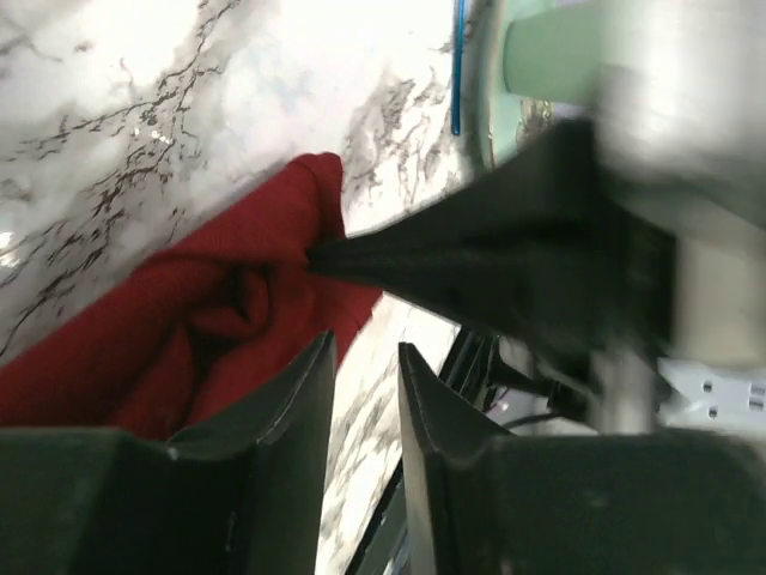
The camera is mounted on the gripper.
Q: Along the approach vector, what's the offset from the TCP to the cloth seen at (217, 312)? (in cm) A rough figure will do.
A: Approximately 1 cm.
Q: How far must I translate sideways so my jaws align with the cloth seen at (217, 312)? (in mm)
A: Approximately 48 mm to the left.
